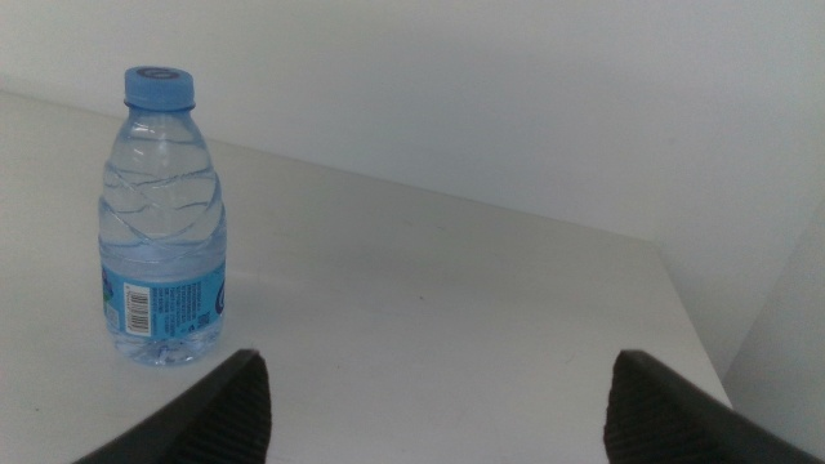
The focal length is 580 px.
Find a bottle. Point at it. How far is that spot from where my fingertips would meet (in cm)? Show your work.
Where the fingertips would meet: at (445, 386), depth ≈ 11.9 cm
Bottle: at (161, 213), depth ≈ 30.4 cm
Ahead = object depth − fingertip depth = 30.4 − 11.9 = 18.5 cm
Right of the fingertips ≈ -13.7 cm
Down from the fingertips ≈ -4.1 cm
Straight-line distance = √(ahead² + right² + down²) = √(18.5² + (-13.7)² + (-4.1)²) = 23.4 cm
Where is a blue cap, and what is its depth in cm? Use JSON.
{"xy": [159, 85], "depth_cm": 28.4}
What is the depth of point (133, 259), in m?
0.310
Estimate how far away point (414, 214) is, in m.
0.591
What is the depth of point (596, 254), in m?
0.597
